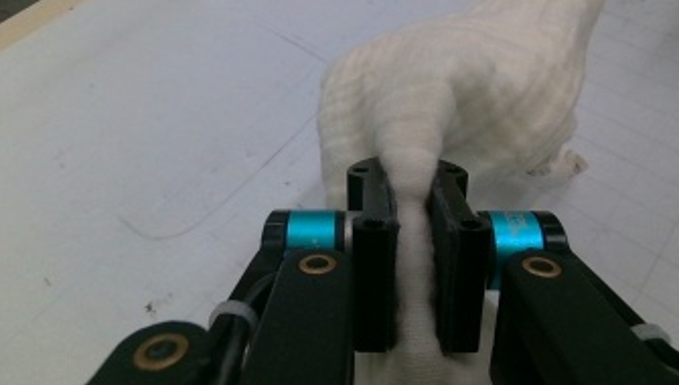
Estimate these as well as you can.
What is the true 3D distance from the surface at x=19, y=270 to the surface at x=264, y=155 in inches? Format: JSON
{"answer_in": 5.2}

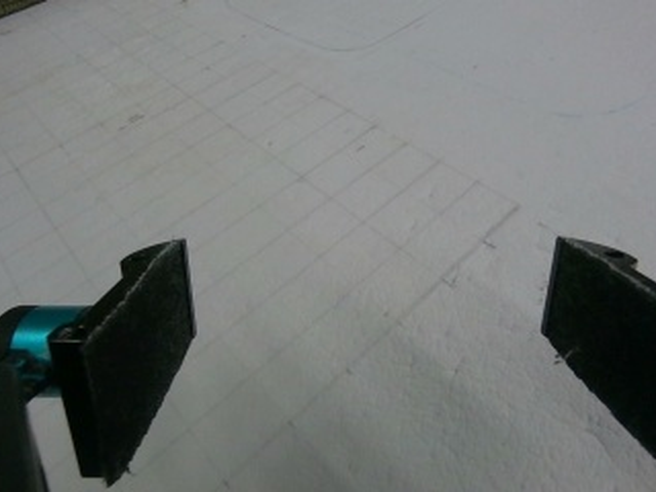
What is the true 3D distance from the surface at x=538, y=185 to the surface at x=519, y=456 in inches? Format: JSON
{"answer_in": 4.2}

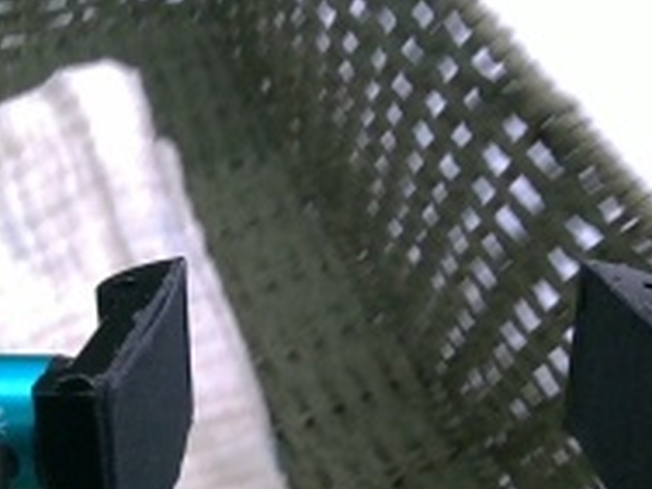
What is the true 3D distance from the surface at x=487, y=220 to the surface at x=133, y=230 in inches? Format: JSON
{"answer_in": 3.6}

